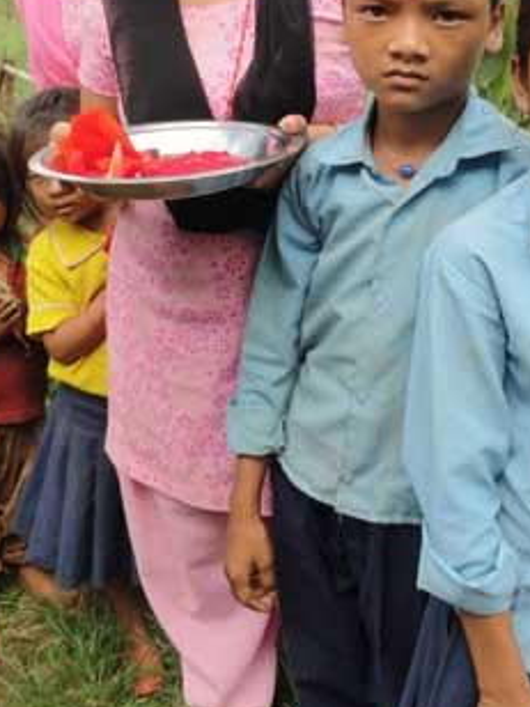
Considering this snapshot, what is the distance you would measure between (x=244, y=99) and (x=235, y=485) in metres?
0.67

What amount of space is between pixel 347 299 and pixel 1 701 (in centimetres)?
161

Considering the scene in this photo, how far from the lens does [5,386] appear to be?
8.05 ft

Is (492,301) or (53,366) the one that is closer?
(492,301)

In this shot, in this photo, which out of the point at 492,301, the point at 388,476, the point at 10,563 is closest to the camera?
the point at 492,301

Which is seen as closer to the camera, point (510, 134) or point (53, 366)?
point (510, 134)

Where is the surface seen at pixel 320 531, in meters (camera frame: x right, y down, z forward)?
(0.09, 0.28, 1.56)

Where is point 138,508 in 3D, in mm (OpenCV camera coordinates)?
(-263, 317, 1975)

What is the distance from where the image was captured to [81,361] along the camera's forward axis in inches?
86.4

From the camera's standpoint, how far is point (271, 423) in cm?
154

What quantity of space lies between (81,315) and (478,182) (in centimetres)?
110

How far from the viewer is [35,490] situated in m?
2.44

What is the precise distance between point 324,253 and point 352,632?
0.66 m

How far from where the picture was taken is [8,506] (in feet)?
8.64

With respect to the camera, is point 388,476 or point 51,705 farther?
point 51,705

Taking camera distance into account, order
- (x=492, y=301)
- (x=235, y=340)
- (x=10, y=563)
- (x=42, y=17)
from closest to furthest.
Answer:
(x=492, y=301) < (x=235, y=340) < (x=42, y=17) < (x=10, y=563)

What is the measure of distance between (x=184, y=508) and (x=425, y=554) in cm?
75

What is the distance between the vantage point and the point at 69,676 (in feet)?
8.01

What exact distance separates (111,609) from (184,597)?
0.66 meters

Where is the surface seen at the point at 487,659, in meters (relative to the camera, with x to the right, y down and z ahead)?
(0.27, 0.37, 1.21)

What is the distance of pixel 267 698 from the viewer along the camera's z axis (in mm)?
2155

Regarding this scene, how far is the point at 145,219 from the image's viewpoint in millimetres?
1609

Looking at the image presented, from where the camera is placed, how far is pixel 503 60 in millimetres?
1593
